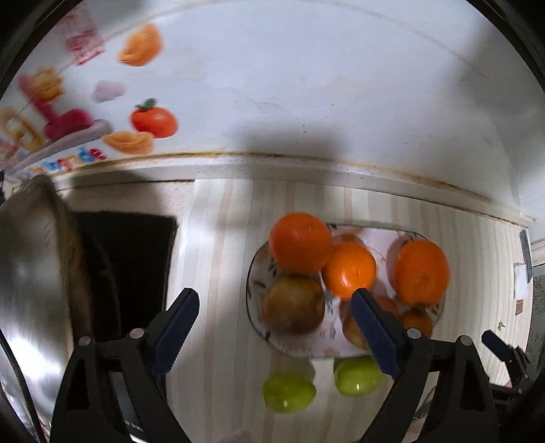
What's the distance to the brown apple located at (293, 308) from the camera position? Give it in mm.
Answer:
Approximately 181 mm.
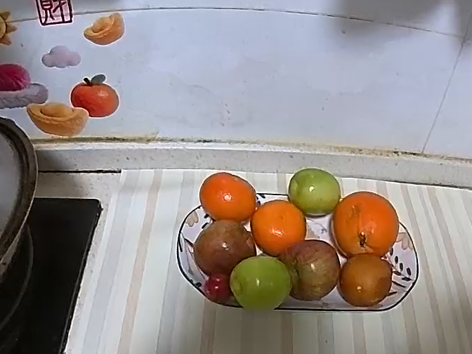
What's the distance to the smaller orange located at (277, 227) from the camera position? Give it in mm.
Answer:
Approximately 458 mm.
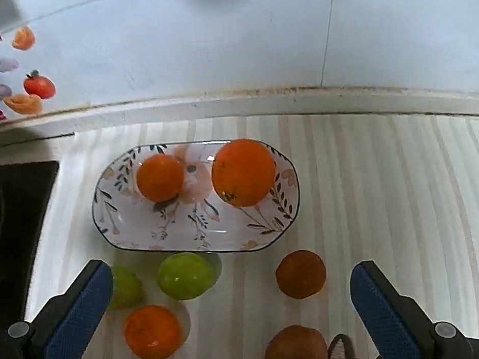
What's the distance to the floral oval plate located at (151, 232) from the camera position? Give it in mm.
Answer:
Approximately 397 mm.
